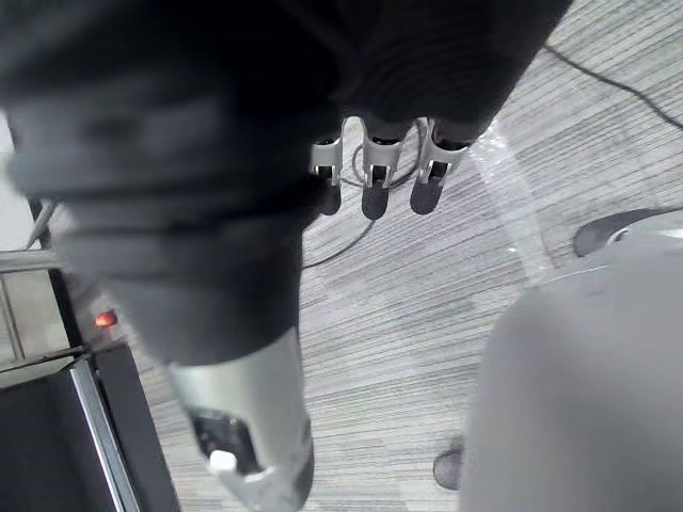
the depth at the spot at x=565, y=432? Tell me briefly. Roughly 14.3 centimeters.
whats closer to the camera the spot at x=139, y=134 or the spot at x=97, y=390
Answer in a sentence. The nearer one is the spot at x=139, y=134.
Which one is farther, camera-wise: the spot at x=100, y=342 or the spot at x=576, y=435? Answer in a sentence. It would be the spot at x=100, y=342.
